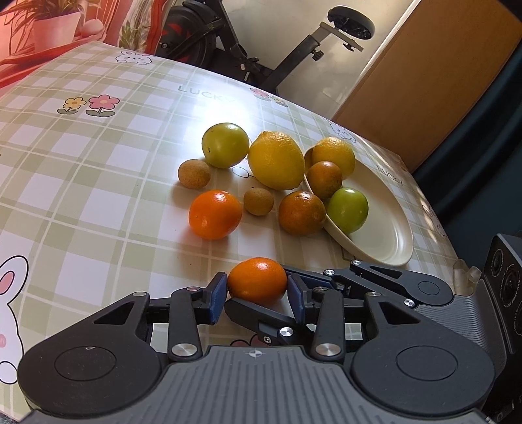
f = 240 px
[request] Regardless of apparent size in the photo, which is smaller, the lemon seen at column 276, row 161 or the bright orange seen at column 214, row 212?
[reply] The bright orange.
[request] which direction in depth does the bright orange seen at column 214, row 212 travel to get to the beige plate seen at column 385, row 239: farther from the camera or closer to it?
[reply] Farther.
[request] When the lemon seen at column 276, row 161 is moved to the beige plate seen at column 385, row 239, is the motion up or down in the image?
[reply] Down.
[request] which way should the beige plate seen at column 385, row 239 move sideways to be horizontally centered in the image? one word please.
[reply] Left.
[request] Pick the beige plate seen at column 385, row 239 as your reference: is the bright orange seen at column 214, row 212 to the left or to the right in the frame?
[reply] Left.
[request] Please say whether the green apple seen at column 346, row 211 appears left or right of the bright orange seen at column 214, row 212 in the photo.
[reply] Right.
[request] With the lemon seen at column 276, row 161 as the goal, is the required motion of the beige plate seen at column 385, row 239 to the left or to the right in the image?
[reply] Left.
